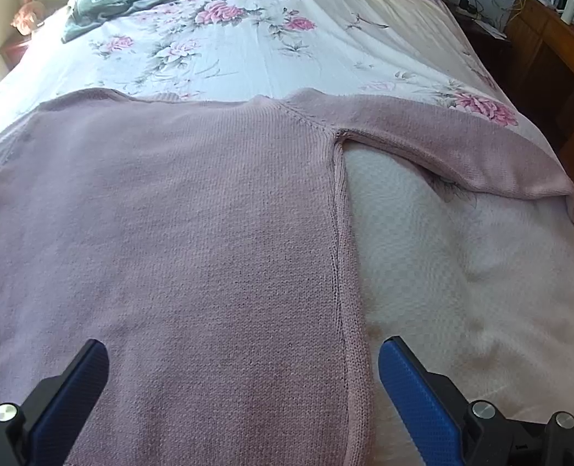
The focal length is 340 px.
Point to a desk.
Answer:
(573,51)

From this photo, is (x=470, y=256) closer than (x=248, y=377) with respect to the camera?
No

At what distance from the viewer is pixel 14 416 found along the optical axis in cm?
5.3

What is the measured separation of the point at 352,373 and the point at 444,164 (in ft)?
0.90

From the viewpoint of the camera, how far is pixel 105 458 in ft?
0.56

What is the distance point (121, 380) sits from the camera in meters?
0.20

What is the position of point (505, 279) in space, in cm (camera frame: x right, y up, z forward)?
(24.5, -4.9, 31.5)

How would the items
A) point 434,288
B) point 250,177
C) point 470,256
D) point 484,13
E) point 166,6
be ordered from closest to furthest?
point 434,288 < point 250,177 < point 470,256 < point 166,6 < point 484,13

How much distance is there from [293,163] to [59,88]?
27.89 inches

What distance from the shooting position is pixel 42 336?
0.22m

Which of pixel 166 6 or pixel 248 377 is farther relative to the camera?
pixel 166 6

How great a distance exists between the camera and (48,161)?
12.56 inches

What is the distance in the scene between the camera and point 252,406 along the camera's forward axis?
0.19 metres

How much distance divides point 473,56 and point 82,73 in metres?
1.24

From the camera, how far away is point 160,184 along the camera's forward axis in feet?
0.94

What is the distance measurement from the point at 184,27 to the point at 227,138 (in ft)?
2.39

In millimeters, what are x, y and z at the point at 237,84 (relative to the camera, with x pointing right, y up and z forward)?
(-91, 294, 615)

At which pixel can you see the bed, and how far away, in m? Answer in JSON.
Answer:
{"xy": [490, 286], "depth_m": 0.312}

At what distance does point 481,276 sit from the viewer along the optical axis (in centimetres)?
31.8
